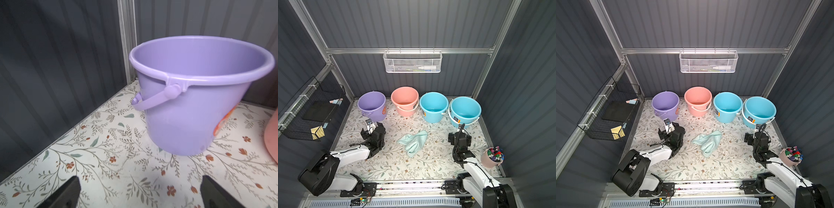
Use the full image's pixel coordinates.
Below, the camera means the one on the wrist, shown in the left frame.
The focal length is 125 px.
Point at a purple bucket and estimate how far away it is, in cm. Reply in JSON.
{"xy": [183, 119], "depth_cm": 18.5}
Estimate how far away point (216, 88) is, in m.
0.142
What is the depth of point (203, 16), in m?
0.358
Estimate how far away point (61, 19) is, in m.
0.308
